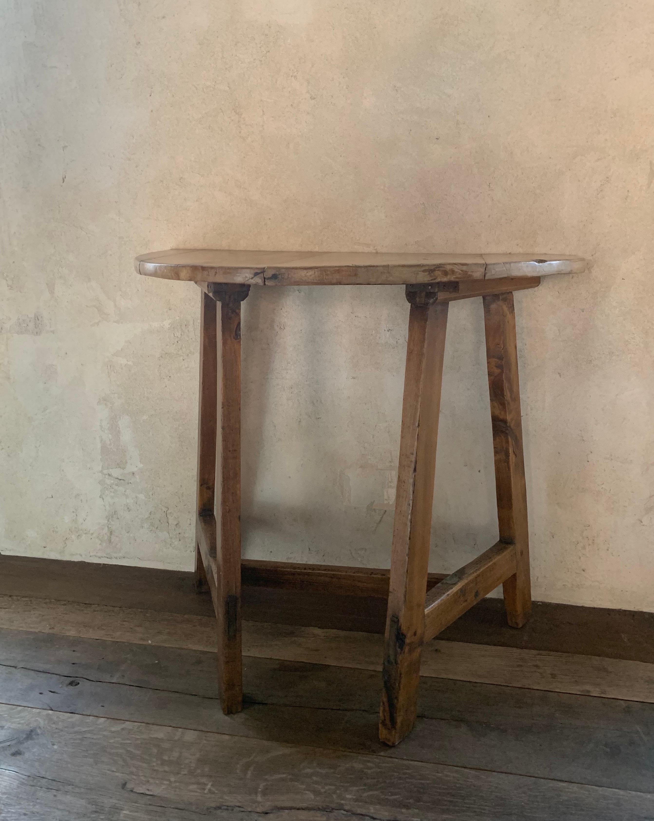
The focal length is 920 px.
What would the table leg at pixel [412, 516] measure tip to tip? No need to be exact. Use a full sentence.
=> The real-world length of the table leg at pixel [412, 516] comes to approximately 0.8 m.
How much does the rounded table top edge at pixel [350, 268] measure along its longest side? No need to be exact. Use a full sentence.
=> In the real world, the longest dimension of the rounded table top edge at pixel [350, 268] is about 0.7 m.
Depth of the wooden stretcher rail at pixel [297, 571] from the viewer? No need to be exact. Use a full sentence.
=> The z-distance from the camera to the wooden stretcher rail at pixel [297, 571] is 1.9 m.
Can the hand, opened 0.03 m, get around the table leg at pixel [412, 516]? True or false?
=> False
